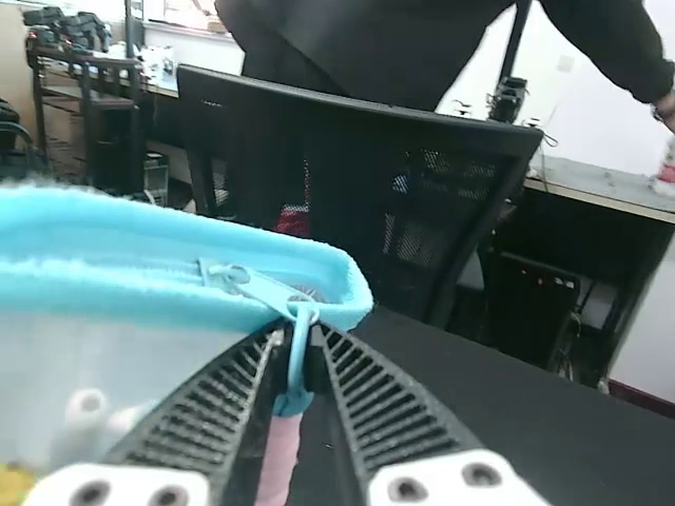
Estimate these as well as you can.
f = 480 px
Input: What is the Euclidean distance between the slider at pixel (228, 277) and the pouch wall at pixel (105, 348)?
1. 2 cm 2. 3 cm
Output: 2
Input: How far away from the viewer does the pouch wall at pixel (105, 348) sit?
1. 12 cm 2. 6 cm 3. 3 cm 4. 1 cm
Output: 1
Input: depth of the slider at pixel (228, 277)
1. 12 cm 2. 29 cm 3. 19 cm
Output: 1
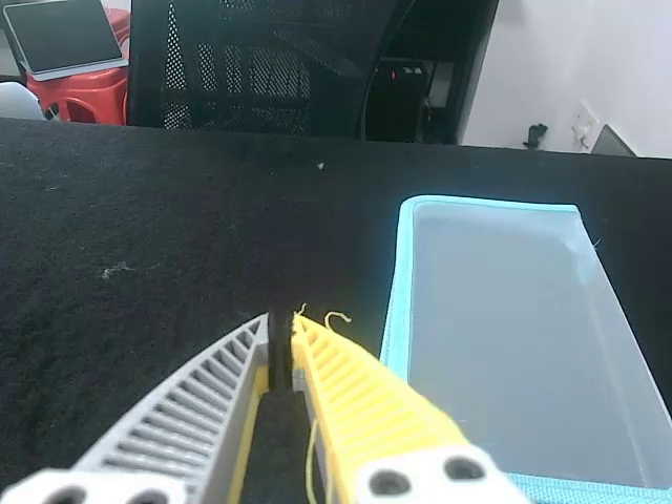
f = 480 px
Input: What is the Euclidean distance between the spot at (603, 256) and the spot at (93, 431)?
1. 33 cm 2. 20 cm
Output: 1
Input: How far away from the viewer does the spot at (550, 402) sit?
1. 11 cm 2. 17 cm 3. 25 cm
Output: 3
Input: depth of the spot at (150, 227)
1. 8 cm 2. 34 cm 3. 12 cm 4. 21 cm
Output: 2
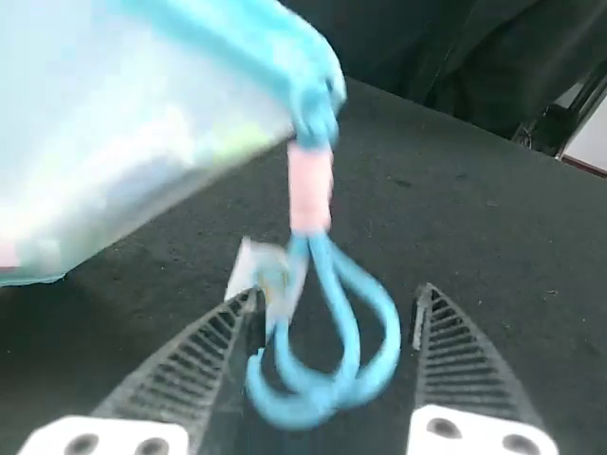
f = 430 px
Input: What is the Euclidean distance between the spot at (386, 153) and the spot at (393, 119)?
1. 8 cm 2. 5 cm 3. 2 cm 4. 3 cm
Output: 2
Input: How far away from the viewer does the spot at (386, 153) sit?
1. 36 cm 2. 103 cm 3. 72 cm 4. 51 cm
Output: 1
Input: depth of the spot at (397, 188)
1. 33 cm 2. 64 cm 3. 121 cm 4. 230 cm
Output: 1
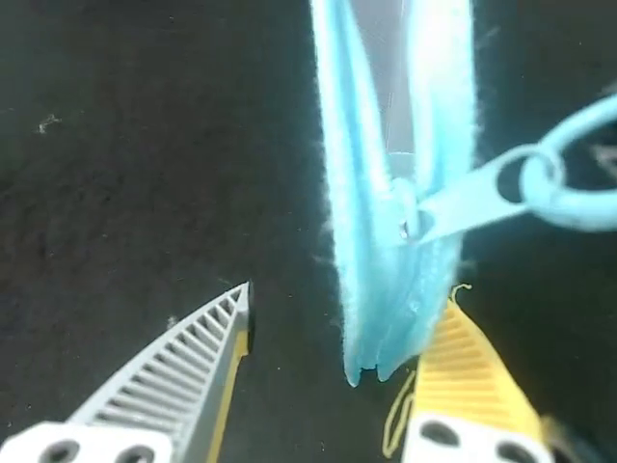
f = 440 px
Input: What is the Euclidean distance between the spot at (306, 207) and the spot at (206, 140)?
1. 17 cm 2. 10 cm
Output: 2
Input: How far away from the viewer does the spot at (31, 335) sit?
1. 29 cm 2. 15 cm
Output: 1
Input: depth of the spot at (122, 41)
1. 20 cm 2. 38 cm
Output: 2
